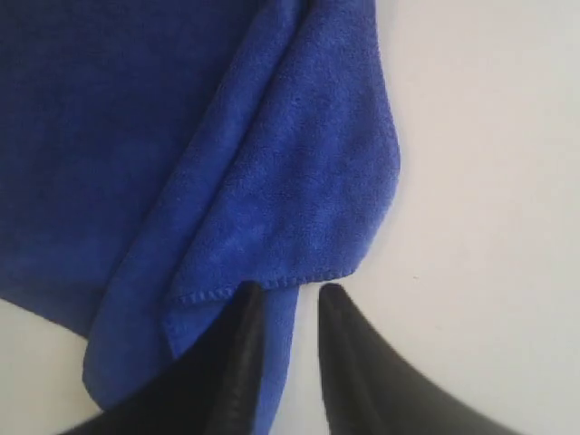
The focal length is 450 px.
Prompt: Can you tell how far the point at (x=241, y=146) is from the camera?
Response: 21.7 cm or so.

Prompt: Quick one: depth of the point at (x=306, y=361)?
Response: Depth: 24.8 cm.

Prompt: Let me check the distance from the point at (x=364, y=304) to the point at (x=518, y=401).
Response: I get 8.9 cm.

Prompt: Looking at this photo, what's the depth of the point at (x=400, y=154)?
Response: Around 23.5 cm.

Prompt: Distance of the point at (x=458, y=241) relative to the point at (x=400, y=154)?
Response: Estimated: 5.4 cm.

